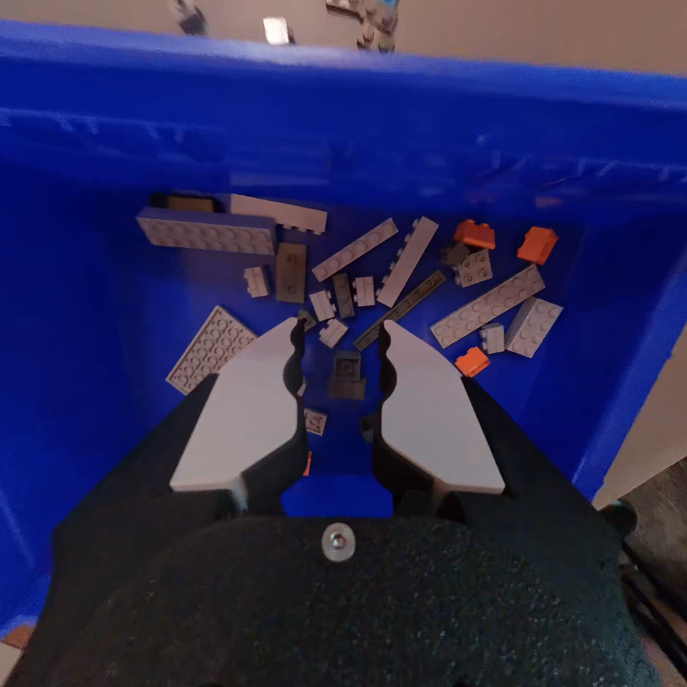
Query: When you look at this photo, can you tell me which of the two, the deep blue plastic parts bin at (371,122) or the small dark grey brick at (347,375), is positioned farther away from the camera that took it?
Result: small dark grey brick
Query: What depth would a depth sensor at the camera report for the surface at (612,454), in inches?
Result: 5.7
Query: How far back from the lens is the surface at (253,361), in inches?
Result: 3.8
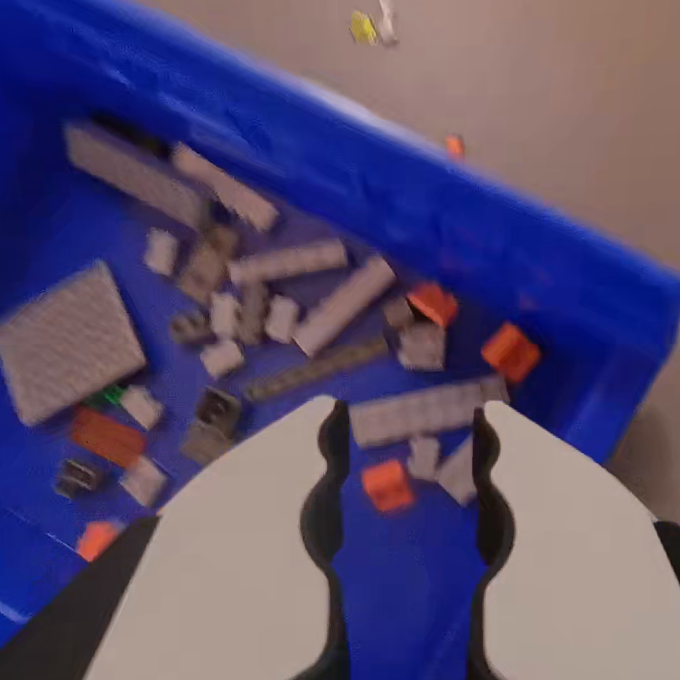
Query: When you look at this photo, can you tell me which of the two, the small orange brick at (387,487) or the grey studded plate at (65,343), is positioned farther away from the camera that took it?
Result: grey studded plate
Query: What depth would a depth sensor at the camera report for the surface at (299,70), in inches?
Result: 11.5
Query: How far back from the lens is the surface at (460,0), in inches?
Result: 10.8
